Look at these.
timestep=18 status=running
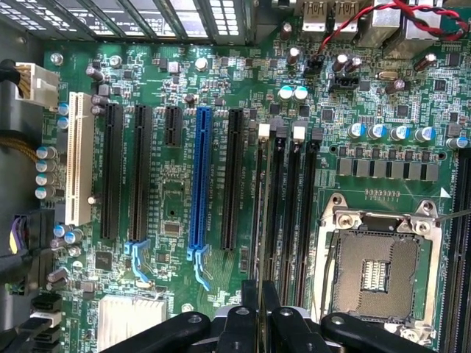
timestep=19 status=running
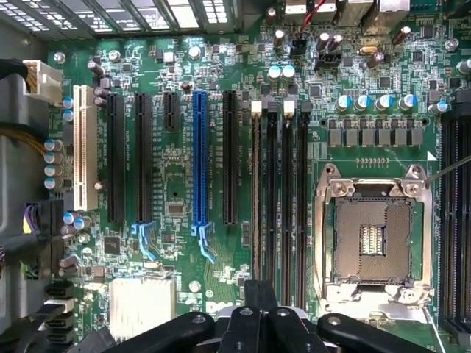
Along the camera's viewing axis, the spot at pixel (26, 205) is 189 mm out.
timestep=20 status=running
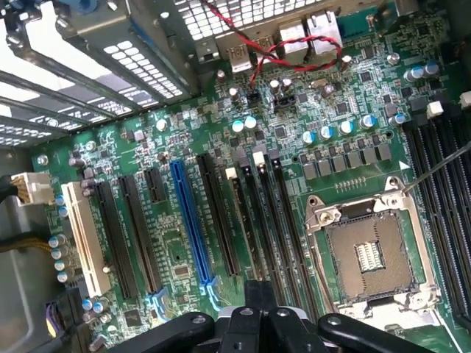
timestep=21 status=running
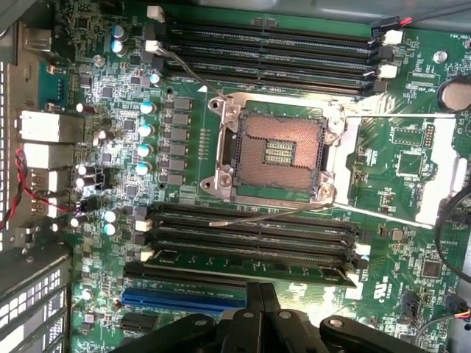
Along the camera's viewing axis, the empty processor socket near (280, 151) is 202 mm out.
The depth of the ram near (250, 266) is 196 mm.
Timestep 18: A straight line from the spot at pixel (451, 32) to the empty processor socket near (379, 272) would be 153 mm long.
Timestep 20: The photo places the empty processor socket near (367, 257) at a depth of 204 mm.
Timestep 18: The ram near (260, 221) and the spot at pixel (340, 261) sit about 58 mm from each other.
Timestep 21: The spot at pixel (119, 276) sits 217 mm from the camera.
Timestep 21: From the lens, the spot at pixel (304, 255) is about 209 mm away.
